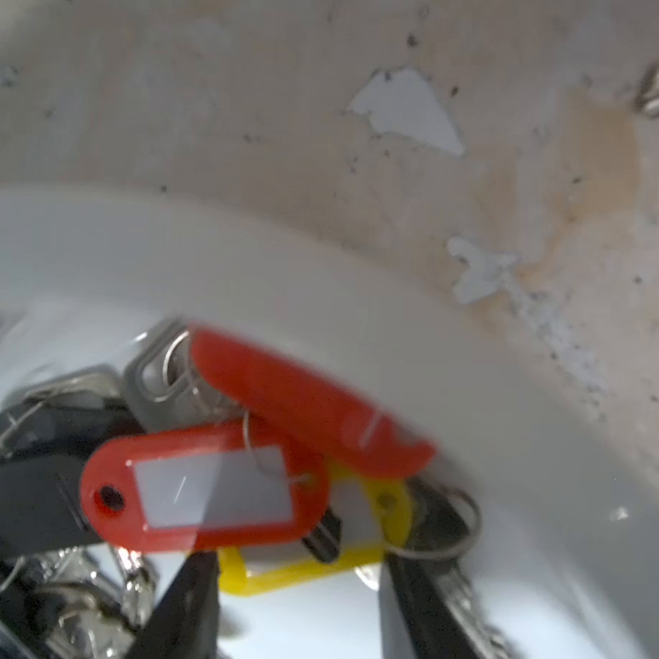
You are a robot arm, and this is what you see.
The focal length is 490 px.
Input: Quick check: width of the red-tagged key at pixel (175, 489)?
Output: Close to 2 cm.
